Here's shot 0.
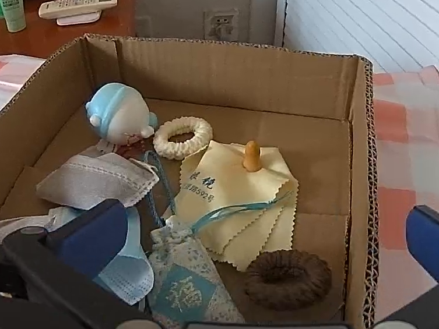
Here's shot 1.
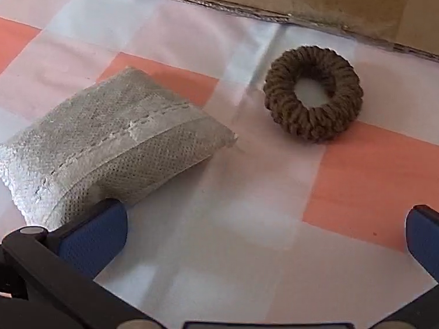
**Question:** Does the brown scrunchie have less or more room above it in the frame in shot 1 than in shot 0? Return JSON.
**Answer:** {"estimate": "less"}

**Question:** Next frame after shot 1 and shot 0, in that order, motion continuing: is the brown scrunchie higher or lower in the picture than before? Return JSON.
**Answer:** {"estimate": "lower"}

